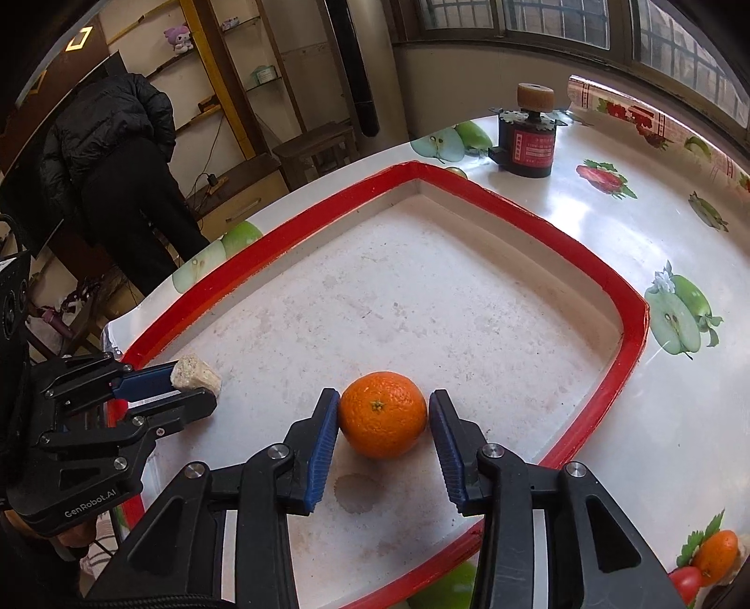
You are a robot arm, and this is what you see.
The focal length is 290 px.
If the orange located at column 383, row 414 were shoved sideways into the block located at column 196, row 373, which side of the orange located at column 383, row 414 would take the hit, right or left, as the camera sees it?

left

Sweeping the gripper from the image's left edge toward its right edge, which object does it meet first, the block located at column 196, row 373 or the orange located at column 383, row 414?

the block

